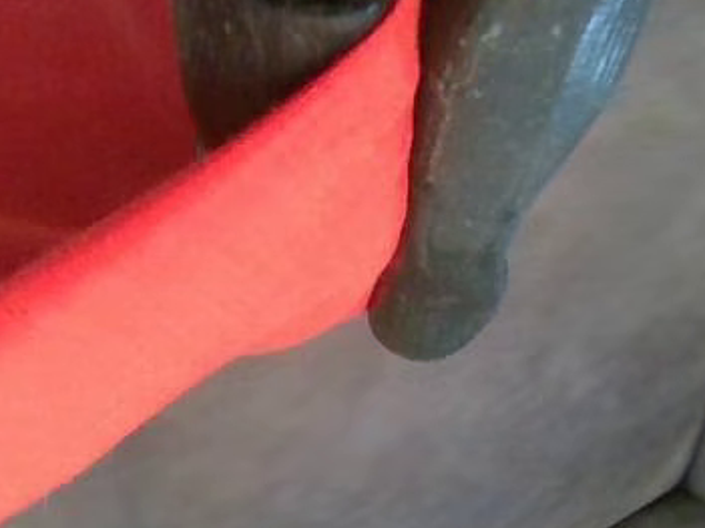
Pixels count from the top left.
**Please verify whether the lens is less than 90 cm from the spot at (555, 464).**
yep

**What distance separates the spot at (248, 524) from the camera?**
51.3 cm

**Find the depth of the spot at (573, 284).**
49.9 cm

**Say the depth of the spot at (651, 336).**
56.3 cm

